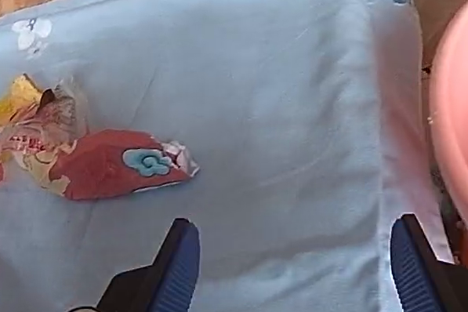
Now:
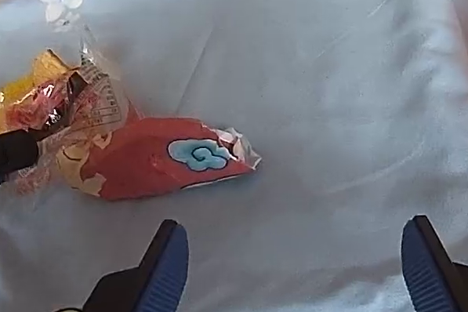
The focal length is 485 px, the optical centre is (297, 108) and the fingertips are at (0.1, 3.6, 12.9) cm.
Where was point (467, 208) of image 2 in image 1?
[362, 196]
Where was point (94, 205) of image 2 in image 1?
[60, 205]
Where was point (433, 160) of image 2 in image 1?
[339, 158]
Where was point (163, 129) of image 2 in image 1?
[118, 139]
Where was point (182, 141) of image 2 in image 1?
[134, 150]
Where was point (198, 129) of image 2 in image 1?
[147, 141]
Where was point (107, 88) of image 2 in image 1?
[71, 109]
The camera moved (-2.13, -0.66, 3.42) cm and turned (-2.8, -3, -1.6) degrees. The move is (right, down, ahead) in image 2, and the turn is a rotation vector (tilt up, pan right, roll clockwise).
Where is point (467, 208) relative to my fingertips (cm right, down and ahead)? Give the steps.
Match in image 1: (362, 196)
Lens distortion: too large to triangulate
Depth by eye: about 14.8 cm
Right of the camera: about 5.5 cm
Down from the camera: about 3.3 cm
Offset = (right, down, depth) - fingertips = (5.5, 3.3, 14.8) - (0.1, 3.6, 12.9) = (5.4, -0.3, 1.9) cm
Would the fingertips close on that exact spot? no
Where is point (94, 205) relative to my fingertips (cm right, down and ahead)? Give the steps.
Match in image 1: (60, 205)
Lens distortion: too large to triangulate
Depth by eye: about 20.4 cm
Right of the camera: about -9.3 cm
Down from the camera: about 4.5 cm
Offset = (right, down, depth) - fingertips = (-9.3, 4.5, 20.4) - (0.1, 3.6, 12.9) = (-9.4, 0.9, 7.5) cm
Would the fingertips close on that exact spot? no
